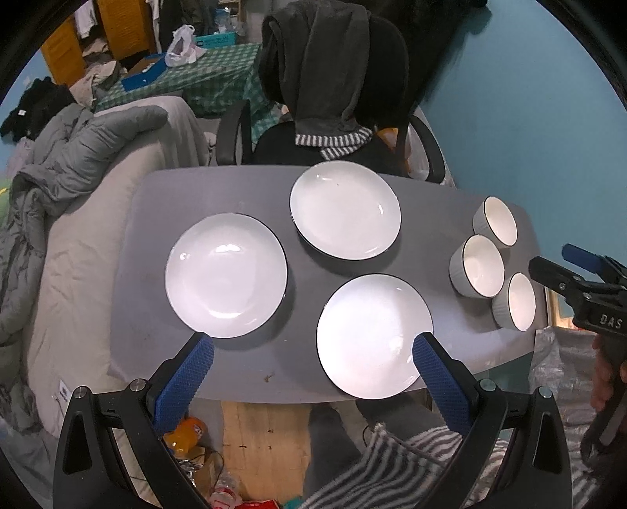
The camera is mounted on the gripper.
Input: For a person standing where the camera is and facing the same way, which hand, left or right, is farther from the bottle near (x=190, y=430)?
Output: Right
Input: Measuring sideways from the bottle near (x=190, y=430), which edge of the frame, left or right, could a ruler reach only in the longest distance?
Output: Right
